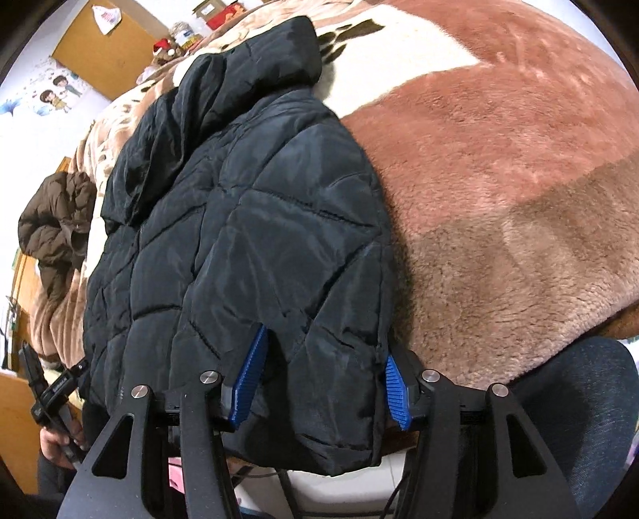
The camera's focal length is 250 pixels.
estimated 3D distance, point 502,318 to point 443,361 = 0.03 m
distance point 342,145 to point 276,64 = 0.18 m
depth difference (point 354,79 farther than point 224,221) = 0.05 m
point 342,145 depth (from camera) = 0.12 m
